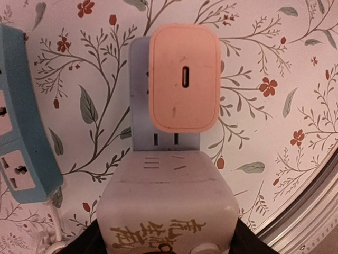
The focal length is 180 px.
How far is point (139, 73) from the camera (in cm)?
10.3
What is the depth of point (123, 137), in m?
0.14
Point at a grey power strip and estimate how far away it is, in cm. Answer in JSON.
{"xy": [140, 95], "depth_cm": 10.6}
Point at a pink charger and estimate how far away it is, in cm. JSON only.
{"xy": [185, 78], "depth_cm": 6.6}
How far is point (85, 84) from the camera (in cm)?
13.0
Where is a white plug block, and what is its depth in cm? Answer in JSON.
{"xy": [166, 201], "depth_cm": 6.0}
